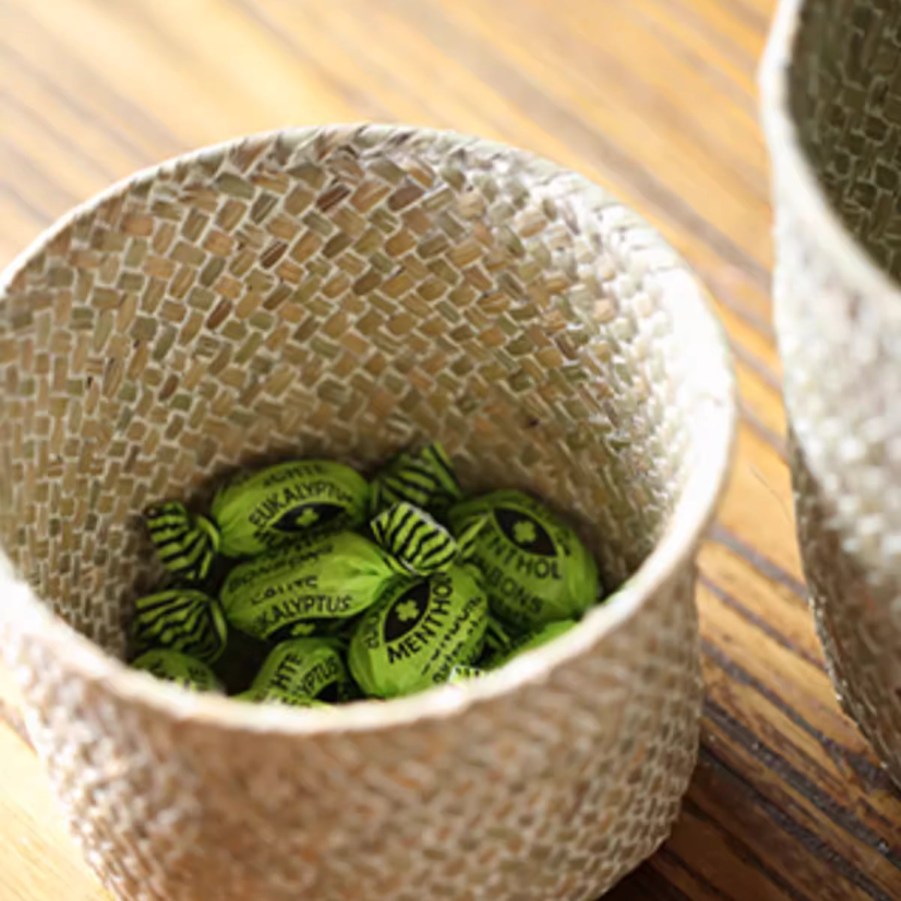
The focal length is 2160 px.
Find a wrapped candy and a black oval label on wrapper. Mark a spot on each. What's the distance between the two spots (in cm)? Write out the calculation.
Wrapped candy: at (260, 513), depth ≈ 42.1 cm
Black oval label on wrapper: at (306, 517), depth ≈ 42.3 cm
Offset in the image plane ≈ 0.9 cm
Depth offset = 42.3 − 42.1 = 0.2 cm
Straight-line distance = √(offset in the image plane² + depth offset²) = √(0.9² + 0.2²) = 0.9 cm
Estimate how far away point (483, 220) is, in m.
0.398
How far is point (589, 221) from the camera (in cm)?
38.1
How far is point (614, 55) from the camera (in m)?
0.507
